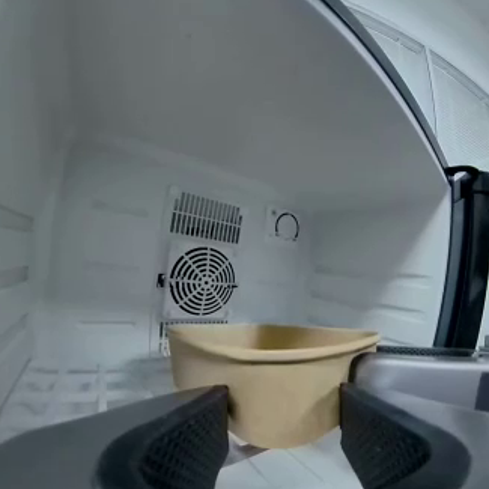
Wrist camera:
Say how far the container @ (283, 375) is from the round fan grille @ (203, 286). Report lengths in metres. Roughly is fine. Approx. 0.19 metres.
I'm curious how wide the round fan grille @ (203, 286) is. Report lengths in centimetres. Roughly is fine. Approx. 8 centimetres.
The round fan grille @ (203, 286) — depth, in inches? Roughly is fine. Approx. 10 inches.
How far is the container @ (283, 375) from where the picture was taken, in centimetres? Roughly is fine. Approx. 9 centimetres.
